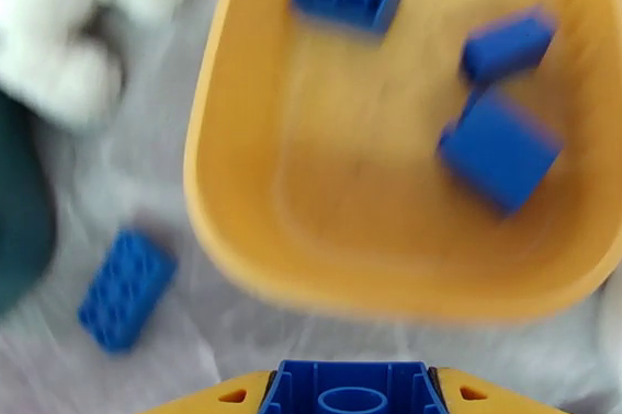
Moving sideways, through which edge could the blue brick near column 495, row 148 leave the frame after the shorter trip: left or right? right
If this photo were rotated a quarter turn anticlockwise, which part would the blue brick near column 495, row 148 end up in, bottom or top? top
